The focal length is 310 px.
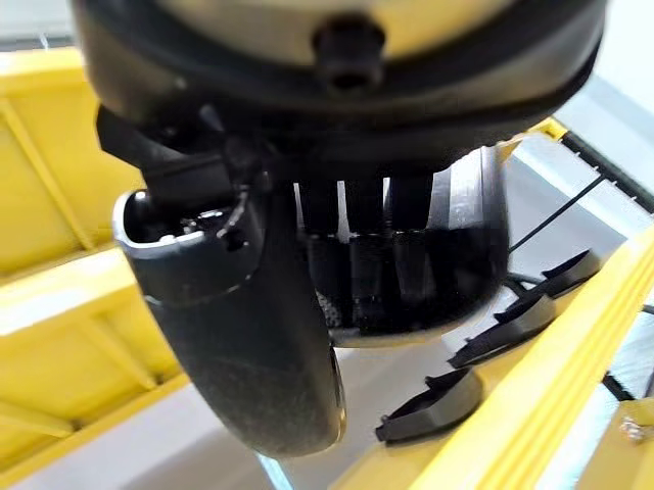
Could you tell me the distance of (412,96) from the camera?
0.054 meters

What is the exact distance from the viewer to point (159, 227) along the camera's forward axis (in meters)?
0.062

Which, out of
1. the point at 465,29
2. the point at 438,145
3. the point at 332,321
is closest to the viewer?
the point at 465,29

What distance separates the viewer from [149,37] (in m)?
0.045

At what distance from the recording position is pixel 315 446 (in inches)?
3.53

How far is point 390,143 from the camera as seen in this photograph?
0.065m

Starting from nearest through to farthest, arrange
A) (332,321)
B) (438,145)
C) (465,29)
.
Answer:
(465,29)
(438,145)
(332,321)

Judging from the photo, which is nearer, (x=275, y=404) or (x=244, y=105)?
(x=244, y=105)

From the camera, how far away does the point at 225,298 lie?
0.202 ft

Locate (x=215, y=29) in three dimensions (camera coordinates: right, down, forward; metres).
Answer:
(-0.016, -0.033, 0.045)

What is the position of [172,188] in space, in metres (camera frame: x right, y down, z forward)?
(-0.030, -0.013, 0.060)

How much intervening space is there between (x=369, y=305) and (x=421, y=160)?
0.048m

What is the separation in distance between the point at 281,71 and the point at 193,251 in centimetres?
3.5

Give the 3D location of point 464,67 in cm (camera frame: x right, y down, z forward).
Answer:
(2.1, -2.9, 4.8)

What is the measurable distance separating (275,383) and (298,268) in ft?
0.092

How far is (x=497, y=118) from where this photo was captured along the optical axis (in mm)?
56

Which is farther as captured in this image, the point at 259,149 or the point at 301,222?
the point at 301,222

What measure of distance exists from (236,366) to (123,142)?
0.052 metres

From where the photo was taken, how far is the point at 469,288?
0.092 metres

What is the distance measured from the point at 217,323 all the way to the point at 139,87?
0.146 ft

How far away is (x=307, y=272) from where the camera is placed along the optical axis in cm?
7.6

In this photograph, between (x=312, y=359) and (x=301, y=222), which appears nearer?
(x=312, y=359)
